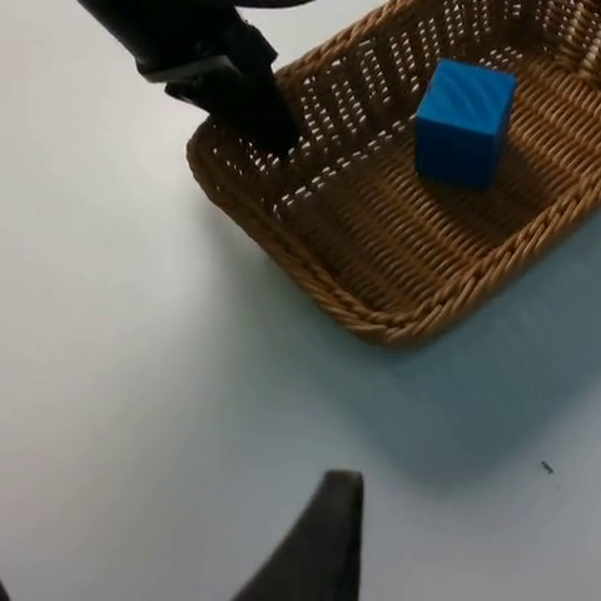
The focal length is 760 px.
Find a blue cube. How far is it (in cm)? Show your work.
Pixel: (465, 105)
Edges: (446, 181), (474, 65)
Span in the image = √((474 - 446)² + (181 - 65)²) = 119 px
Real span ≈ 7.2 cm
Distance = focal length × real span / span in the image = 760 × 7.2 / 119 = 46.0 cm
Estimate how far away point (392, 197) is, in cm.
50.4
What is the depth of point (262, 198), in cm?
49.8
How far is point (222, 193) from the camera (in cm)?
43.9
